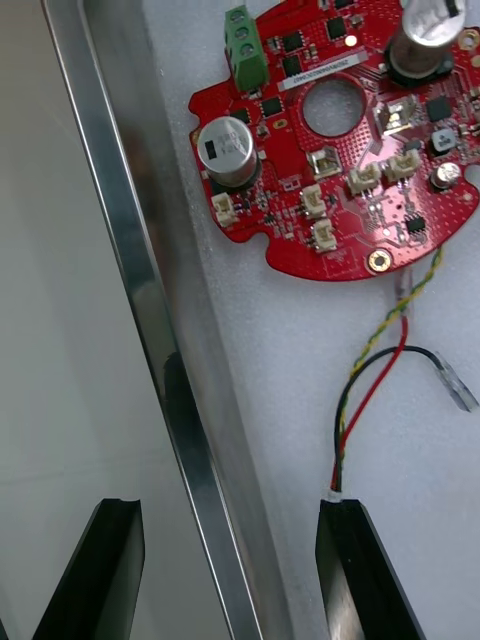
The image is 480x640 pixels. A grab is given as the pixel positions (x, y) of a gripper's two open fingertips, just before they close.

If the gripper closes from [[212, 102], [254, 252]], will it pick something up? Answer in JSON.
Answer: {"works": true}

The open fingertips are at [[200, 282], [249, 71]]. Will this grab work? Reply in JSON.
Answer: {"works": true}

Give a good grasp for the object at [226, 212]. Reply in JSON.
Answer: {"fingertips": [[173, 153], [280, 201]]}

